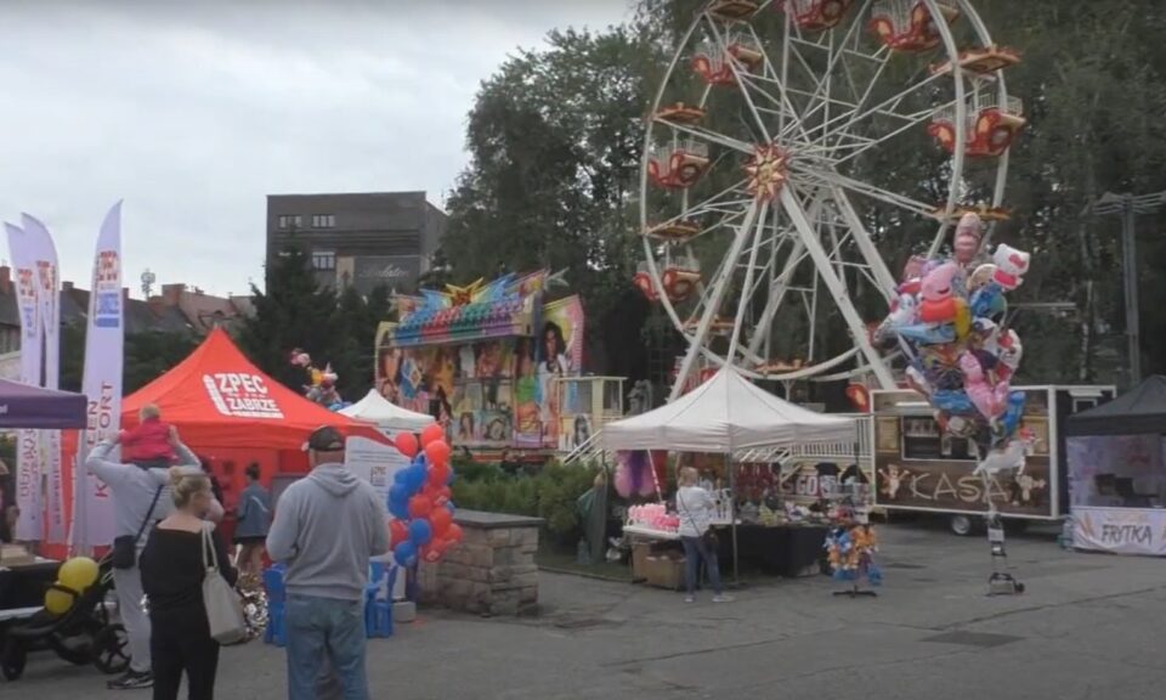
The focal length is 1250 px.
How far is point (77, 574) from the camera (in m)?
9.58
